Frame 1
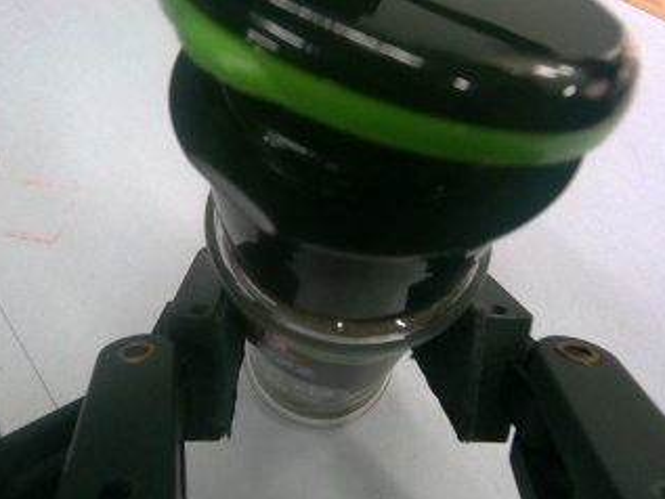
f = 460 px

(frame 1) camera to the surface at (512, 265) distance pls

6.2 in

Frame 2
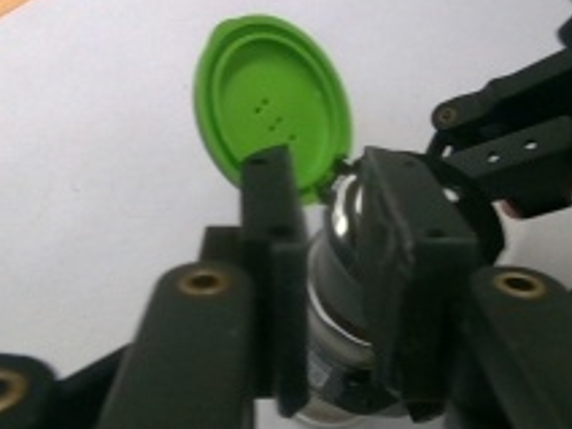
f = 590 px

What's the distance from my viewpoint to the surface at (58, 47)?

11.2 in

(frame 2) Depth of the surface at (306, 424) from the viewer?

7.8 in

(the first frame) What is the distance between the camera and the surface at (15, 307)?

5.2 in

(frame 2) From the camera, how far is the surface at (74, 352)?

8.0 in

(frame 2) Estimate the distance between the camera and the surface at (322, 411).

7.4 in

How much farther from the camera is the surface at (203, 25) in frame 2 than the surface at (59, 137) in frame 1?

5.6 in

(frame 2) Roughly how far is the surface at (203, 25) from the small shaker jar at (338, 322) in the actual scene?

8.5 in

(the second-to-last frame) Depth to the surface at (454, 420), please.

3.2 in

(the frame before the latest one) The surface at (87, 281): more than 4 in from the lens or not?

yes

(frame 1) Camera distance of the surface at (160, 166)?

6.4 in

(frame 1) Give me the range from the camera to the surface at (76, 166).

6.3 in

